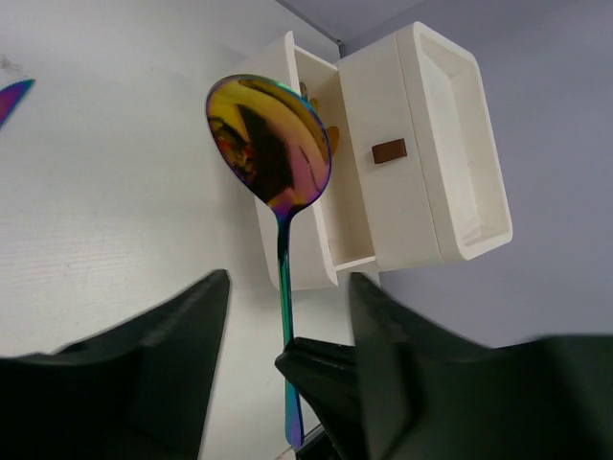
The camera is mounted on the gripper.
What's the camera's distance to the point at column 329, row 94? I'd estimate 48 centimetres.
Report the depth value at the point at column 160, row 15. Approximately 44 centimetres.
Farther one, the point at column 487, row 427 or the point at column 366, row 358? The farther one is the point at column 366, row 358.
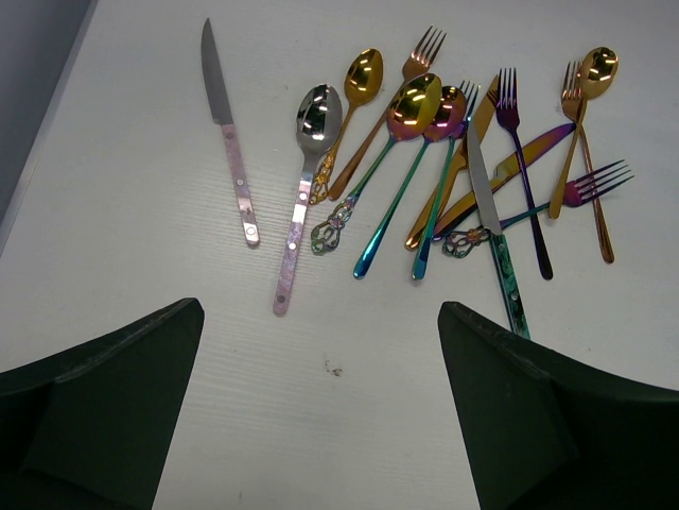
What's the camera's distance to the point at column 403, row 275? I'd estimate 37 centimetres.
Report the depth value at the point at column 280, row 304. Approximately 35 centimetres.
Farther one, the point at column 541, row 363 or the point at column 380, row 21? The farther one is the point at column 380, row 21.
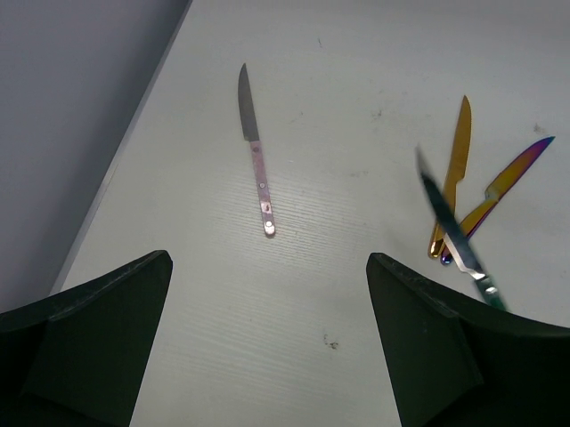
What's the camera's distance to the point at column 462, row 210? I'd estimate 38 centimetres.
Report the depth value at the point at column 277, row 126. Approximately 42 centimetres.
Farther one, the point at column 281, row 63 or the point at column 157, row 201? The farther one is the point at column 281, row 63.
